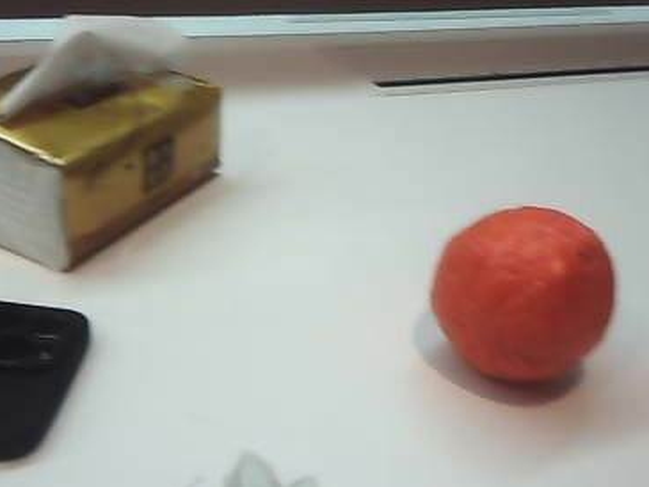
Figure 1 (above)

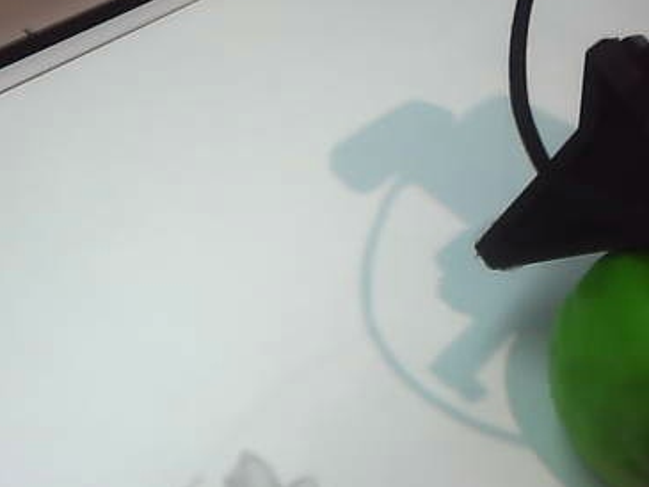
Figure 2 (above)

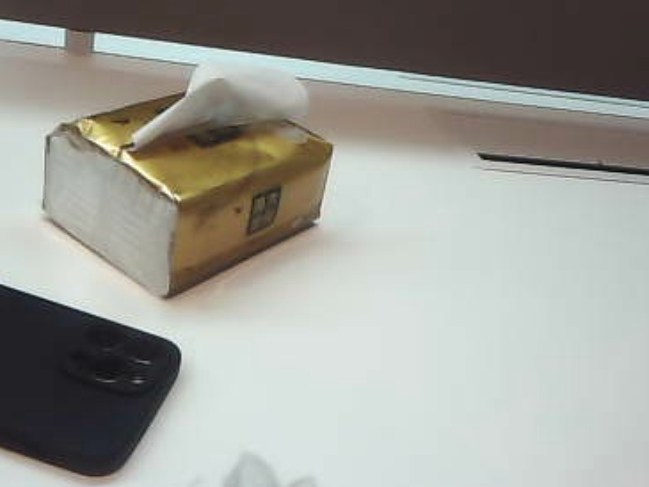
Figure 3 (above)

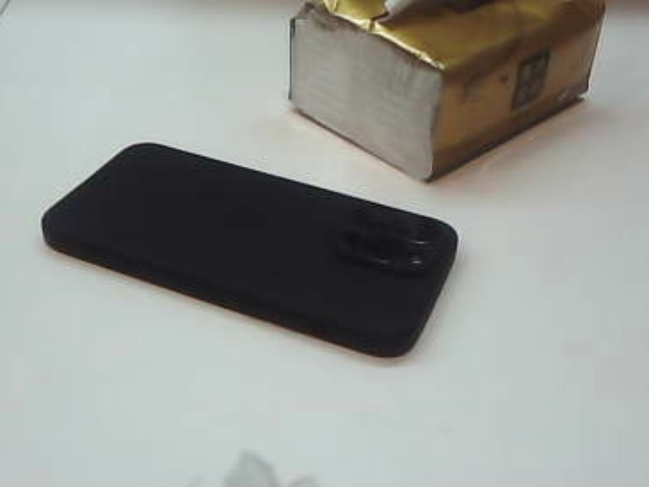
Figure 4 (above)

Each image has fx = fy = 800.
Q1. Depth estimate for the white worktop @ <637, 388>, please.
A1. ~28.3 cm.

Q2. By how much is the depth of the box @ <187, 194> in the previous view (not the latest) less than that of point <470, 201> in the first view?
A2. 10.6 cm.

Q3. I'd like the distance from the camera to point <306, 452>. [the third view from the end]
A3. ~25.4 cm.

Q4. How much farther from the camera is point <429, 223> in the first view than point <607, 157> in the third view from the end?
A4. 23.1 cm.

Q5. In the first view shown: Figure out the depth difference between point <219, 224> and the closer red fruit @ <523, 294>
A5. ~12.4 cm.

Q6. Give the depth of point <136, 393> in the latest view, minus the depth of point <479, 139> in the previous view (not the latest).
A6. -42.3 cm.

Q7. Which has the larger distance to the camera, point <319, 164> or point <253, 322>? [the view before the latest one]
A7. Point <319, 164>.

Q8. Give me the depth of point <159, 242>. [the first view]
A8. ~41.4 cm.

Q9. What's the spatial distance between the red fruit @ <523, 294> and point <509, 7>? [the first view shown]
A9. ~55.5 cm.

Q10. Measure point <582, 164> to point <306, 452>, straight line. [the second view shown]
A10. ~12.1 cm.

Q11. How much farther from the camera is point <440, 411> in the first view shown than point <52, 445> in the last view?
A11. 8.1 cm.

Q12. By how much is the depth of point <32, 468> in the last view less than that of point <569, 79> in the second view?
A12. 18.2 cm.

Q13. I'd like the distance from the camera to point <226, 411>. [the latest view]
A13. ~26.6 cm.

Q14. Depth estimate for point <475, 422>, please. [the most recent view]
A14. ~26.8 cm.

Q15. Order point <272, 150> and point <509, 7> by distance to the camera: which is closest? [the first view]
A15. Point <272, 150>.

